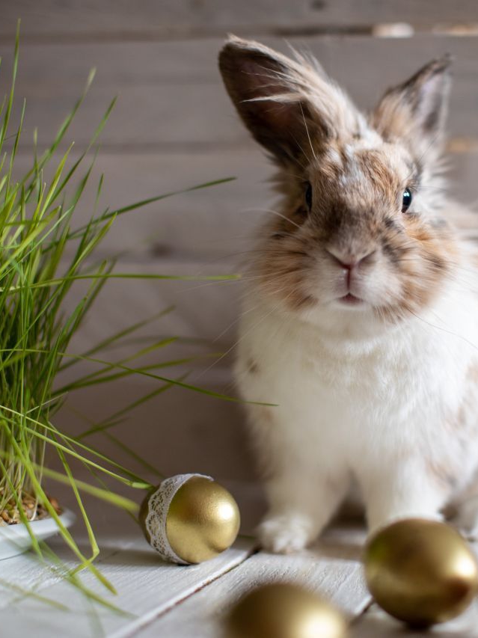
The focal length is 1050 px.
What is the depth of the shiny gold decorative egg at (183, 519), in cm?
50.8
